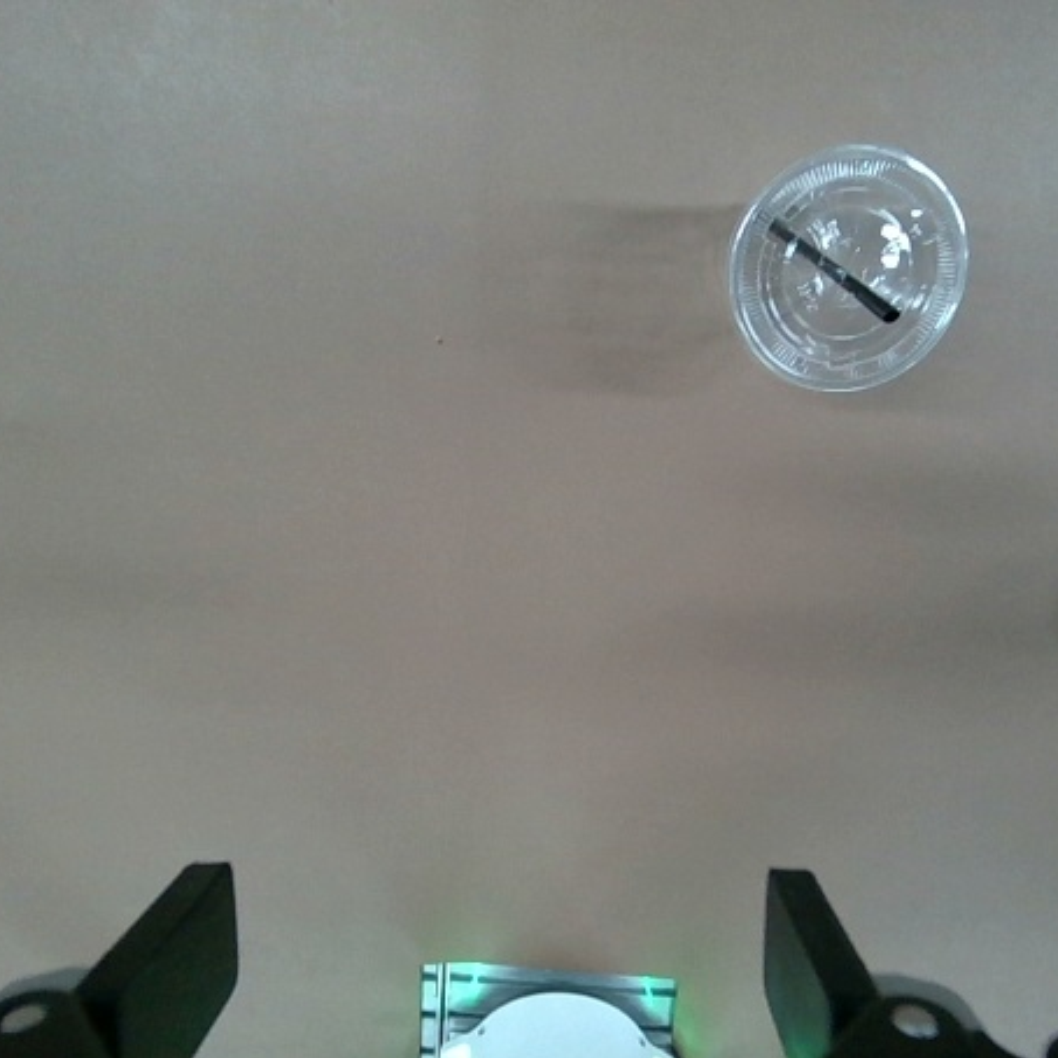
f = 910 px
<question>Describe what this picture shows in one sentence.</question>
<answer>A clear, round plastic item with a short black stick-like piece across it sits on a plain greyish-brown surface, with dark gripper fingers at the bottom edge.</answer>
<question>What's the camera depth reading for the cup at pixel x=851, y=266? In mm, please.</question>
<answer>380</answer>
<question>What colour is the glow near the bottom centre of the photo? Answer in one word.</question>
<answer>Green</answer>
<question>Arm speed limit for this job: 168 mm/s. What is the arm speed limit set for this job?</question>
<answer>168 mm/s</answer>
<question>The cup at pixel x=851, y=266 width? In mm, please.</question>
<answer>98</answer>
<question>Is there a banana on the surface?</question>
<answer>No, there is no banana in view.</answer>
